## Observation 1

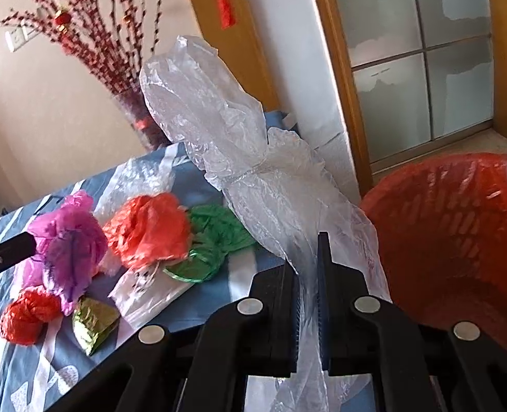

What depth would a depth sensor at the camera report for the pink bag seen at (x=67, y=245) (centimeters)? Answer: 19.5
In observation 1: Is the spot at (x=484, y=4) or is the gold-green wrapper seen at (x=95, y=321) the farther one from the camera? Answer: spot at (x=484, y=4)
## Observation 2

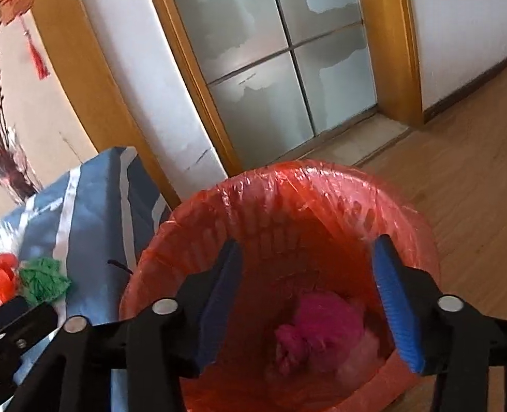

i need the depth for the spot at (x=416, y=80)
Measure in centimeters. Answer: 131.0
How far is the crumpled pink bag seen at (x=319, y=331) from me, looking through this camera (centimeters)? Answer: 40.7
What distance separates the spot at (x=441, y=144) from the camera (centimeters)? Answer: 134.9
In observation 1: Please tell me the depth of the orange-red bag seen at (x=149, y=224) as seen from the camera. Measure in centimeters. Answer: 29.3
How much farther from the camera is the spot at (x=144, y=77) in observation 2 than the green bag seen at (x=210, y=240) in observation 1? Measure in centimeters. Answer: 57.2
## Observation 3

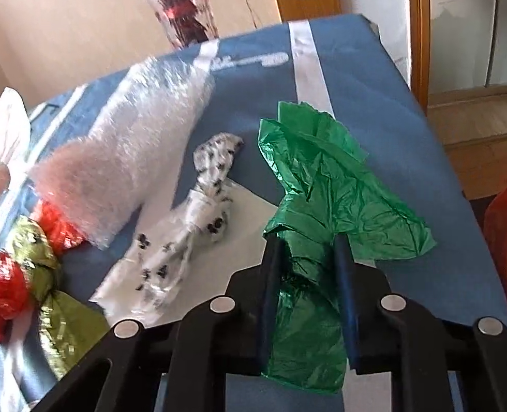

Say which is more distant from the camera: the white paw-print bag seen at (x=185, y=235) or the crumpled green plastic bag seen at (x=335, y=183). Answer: white paw-print bag
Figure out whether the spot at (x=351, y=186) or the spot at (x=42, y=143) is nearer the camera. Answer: spot at (x=351, y=186)
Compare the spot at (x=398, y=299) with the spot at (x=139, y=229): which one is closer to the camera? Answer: spot at (x=398, y=299)
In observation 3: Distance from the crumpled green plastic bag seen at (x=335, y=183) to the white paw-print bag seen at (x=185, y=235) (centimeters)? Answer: 8.8
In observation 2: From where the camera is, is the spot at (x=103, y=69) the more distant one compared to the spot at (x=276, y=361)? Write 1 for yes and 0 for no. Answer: 1
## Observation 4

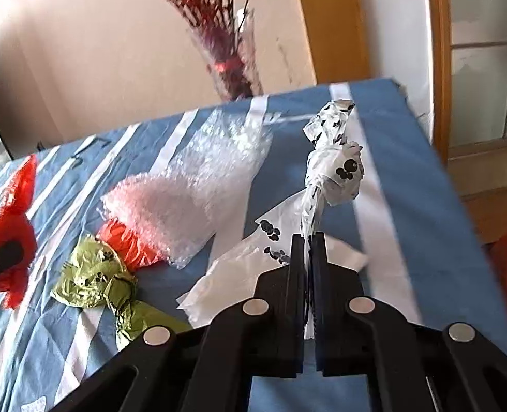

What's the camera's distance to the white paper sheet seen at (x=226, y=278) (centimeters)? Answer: 23.4
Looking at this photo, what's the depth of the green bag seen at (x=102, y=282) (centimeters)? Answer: 27.1
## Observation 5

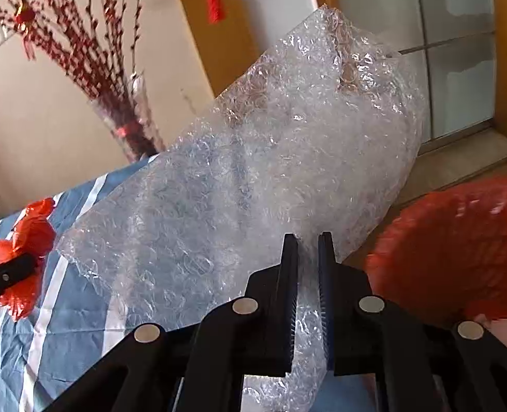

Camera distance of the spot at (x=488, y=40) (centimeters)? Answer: 107.2
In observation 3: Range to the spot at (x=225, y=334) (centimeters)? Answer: 7.7
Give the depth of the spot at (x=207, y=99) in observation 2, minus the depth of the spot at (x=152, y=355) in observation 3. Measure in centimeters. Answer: 91.6
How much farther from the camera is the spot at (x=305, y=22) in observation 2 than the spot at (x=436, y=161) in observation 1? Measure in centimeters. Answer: 93.7
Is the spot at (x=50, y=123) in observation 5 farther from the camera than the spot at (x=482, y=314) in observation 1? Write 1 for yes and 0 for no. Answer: 1
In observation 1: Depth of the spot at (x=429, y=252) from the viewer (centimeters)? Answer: 39.0
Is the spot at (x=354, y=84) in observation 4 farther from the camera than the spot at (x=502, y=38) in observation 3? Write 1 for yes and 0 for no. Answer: 0
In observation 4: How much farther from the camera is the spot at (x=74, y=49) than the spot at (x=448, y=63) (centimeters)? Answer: 12.9
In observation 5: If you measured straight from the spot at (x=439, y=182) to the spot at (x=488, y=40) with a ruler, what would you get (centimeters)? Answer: 77.7
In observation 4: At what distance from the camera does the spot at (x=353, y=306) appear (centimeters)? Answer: 7.8
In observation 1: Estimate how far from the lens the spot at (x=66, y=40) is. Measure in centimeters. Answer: 49.1
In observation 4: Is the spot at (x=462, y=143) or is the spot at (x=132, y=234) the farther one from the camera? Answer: spot at (x=462, y=143)
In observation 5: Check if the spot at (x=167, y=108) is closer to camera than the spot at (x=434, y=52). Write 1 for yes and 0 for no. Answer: 1
